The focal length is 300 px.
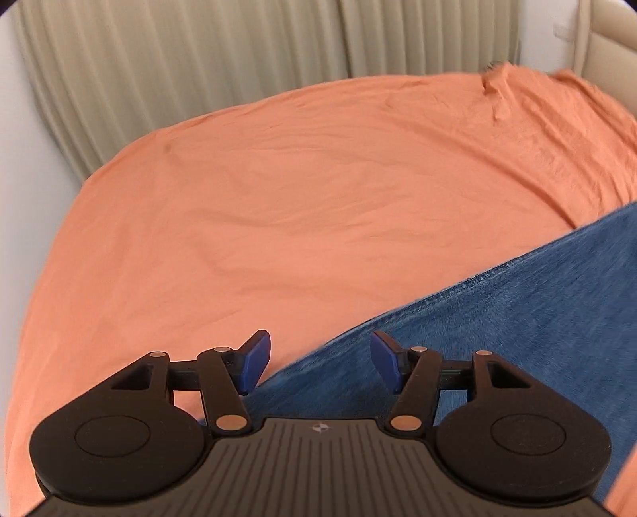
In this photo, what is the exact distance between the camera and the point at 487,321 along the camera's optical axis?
245mm

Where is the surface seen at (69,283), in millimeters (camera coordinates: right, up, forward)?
(-374, -21, 328)

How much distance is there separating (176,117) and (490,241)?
1269mm

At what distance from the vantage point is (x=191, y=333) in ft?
0.88

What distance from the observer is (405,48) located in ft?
3.60

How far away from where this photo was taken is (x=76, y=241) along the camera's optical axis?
391mm

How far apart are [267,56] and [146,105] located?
54.8 centimetres

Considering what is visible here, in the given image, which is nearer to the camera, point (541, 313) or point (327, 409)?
point (327, 409)

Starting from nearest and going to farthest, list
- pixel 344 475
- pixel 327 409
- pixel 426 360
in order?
pixel 344 475, pixel 426 360, pixel 327 409

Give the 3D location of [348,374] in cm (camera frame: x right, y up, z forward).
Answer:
(2.2, -8.0, 21.8)

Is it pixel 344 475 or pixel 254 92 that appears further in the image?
pixel 254 92

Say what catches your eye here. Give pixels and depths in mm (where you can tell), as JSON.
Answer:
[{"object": "orange sheet", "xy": [278, 199], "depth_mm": 385}, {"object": "white wall", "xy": [23, 158]}]

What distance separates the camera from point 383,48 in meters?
1.08

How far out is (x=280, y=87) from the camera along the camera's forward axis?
113.3cm

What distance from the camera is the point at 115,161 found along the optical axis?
58.2cm

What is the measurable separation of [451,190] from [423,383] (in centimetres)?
35.4

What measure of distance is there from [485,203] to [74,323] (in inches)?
22.15

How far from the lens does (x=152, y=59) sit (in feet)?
2.71
